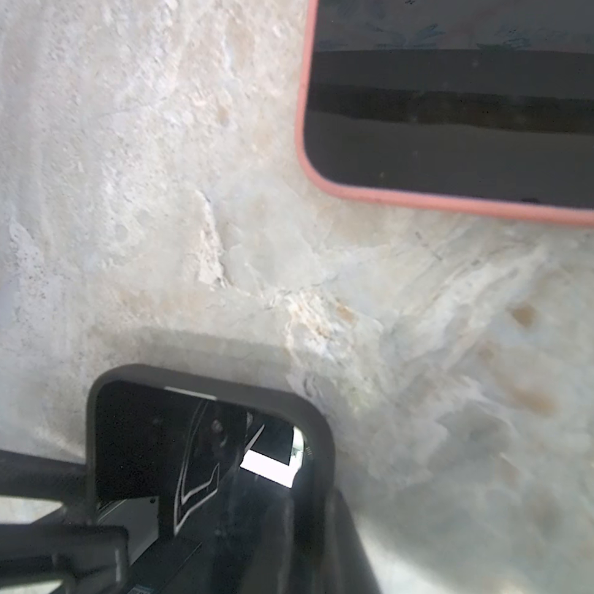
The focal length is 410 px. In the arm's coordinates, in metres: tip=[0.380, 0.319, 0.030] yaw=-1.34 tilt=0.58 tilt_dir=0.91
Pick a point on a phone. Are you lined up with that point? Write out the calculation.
Phone: at (517, 48)
Where the gripper would land: (324, 492)
Offset right in the image ≈ 0.042 m
Offset up in the image ≈ 0.092 m
Image right, in the arm's axes = (cos(yaw), sin(yaw)) = (cos(-1.34), sin(-1.34)) = (0.229, -0.973)
Image up, in the arm's axes = (-sin(yaw), cos(yaw)) = (0.973, 0.229)
Move = offset right · image right + offset up · image up = 0.042 · (0.229, -0.973) + 0.092 · (0.973, 0.229) = (0.099, -0.020) m
Target = tip + move = (0.380, 0.319) + (0.099, -0.020) = (0.479, 0.299) m
Distance to move = √(0.099² + (-0.020)²) = 0.101 m
Lined up (within 0.02 m)? 0.101 ≥ 0.02, so no
